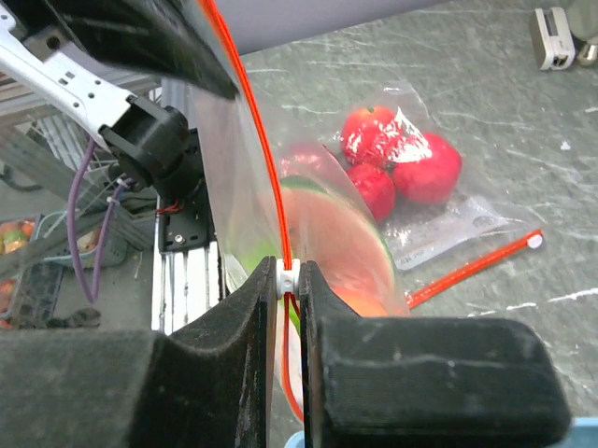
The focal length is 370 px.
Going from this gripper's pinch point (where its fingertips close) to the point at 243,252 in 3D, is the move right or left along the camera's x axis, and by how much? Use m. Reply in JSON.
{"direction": "left", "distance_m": 0.031}

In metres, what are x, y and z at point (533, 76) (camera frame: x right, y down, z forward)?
(0.321, -0.206, 0.514)

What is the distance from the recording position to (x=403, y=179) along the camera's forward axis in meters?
0.409

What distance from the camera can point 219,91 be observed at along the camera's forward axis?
15.4 cm

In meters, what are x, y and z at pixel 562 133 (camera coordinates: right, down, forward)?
(0.331, -0.114, 0.467)

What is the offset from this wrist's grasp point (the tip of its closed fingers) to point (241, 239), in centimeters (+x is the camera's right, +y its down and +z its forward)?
(-3.1, -0.7, 4.5)

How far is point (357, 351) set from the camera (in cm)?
3.3

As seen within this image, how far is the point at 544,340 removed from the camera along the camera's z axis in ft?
1.217

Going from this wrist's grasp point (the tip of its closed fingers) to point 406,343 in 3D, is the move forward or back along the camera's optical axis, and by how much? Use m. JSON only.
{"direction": "back", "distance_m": 0.116}

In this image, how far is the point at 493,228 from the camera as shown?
42.8 cm

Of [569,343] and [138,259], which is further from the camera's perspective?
[138,259]

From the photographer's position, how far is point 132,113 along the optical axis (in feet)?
1.326

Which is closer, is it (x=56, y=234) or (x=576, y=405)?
(x=576, y=405)

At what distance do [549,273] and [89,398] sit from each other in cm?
46.6

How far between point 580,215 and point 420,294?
20.9 cm

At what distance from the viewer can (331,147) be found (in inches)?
20.52

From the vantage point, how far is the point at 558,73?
0.508m

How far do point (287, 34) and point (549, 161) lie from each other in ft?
1.551

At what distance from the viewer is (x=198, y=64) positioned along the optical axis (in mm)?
146

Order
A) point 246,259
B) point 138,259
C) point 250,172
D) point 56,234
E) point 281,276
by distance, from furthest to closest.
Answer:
point 138,259, point 56,234, point 246,259, point 250,172, point 281,276

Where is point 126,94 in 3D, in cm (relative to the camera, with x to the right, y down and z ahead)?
(-19.9, -14.1, 40.5)

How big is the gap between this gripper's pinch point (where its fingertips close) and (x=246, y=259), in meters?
0.057

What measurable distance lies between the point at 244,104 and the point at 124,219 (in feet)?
3.957

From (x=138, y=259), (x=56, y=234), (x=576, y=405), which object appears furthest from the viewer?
(x=138, y=259)

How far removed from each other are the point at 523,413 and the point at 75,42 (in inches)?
8.23

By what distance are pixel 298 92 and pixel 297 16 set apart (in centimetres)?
16.0
